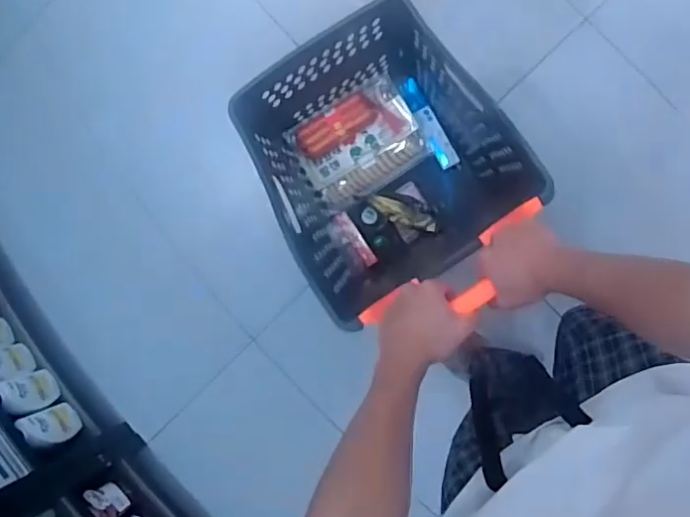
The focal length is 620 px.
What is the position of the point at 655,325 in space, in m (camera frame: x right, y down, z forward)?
(0.252, 0.063, 0.462)

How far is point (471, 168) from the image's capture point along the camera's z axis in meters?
1.384

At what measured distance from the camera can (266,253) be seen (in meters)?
1.562

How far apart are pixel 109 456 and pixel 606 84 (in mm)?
1583

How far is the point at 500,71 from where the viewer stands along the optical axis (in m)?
1.365

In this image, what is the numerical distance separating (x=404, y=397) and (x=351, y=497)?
15.0cm

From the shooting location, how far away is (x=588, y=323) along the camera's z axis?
850 mm

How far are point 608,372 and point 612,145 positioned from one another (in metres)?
0.866

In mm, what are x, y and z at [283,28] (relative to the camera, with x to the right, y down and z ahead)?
(-174, -580, 1502)

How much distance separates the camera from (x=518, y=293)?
2.075 feet

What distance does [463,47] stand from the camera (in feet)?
4.538

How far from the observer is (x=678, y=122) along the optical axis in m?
1.365

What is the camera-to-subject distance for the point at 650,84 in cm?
136.7

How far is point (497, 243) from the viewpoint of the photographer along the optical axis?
639 mm

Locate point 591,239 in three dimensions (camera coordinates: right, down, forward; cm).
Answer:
(57.1, -3.4, 135.5)
